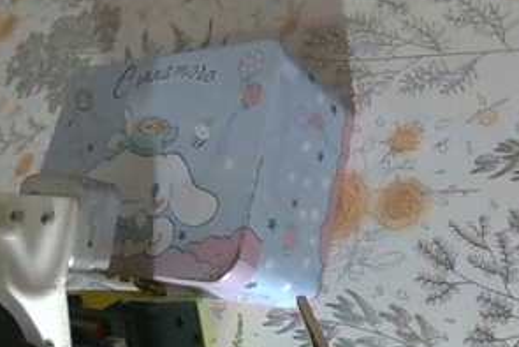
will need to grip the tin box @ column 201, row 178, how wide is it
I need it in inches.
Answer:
about 7 inches
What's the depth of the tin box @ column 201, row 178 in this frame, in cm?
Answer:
about 34 centimeters
